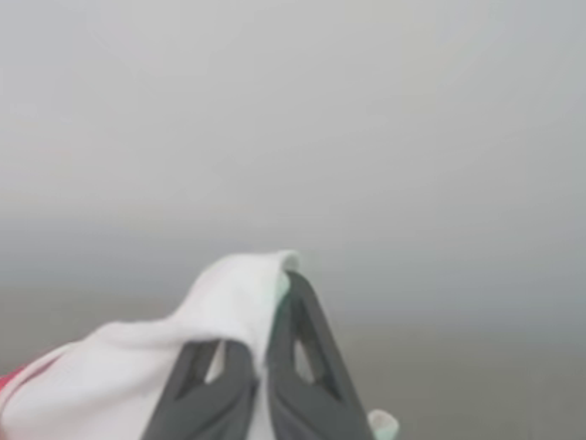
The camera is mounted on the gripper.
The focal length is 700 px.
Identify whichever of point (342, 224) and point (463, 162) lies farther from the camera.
Point (342, 224).

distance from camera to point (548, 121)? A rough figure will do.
464 millimeters.

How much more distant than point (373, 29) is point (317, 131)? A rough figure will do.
73 millimeters.

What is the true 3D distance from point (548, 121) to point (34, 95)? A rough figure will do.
391 millimeters.

